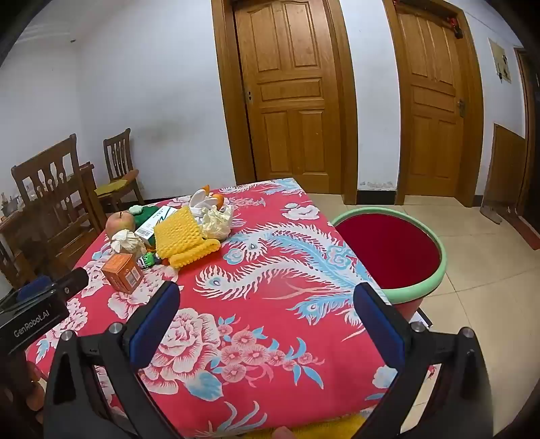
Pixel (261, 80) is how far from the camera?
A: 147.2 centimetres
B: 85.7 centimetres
A

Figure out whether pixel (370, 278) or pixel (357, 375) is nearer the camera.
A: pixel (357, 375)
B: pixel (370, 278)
A

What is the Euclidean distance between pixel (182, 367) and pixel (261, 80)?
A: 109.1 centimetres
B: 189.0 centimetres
B

